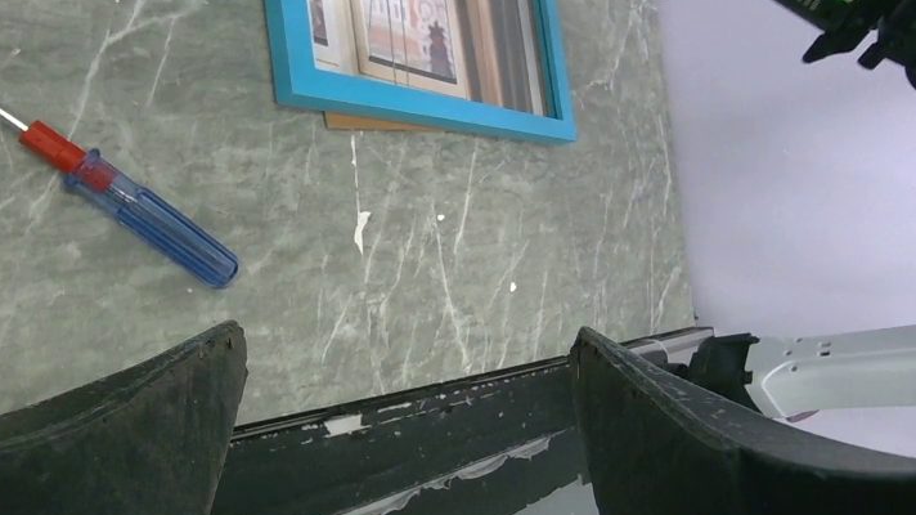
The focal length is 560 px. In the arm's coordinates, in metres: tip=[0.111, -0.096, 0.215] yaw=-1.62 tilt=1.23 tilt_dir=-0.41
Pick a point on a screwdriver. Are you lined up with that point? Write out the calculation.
Screwdriver: pixel (142, 213)
Spot straight below the gripper: (143, 351)
Error right in the picture ≈ -0.013 m
Error up in the picture ≈ 0.070 m
Picture right, in the arm's axes = (cos(yaw), sin(yaw)) = (cos(-1.62), sin(-1.62)) = (-0.049, -0.999)
Picture up, in the arm's axes = (-sin(yaw), cos(yaw)) = (0.999, -0.049)
Move = error right · picture right + error up · picture up = -0.013 · (-0.049, -0.999) + 0.070 · (0.999, -0.049) = (0.071, 0.010) m
New position = tip + move = (0.111, -0.096) + (0.071, 0.010) = (0.182, -0.086) m
Distance to move = √(0.071² + 0.010²) = 0.072 m
Lined up (within 0.02 m)? 0.072 ≥ 0.02, so no
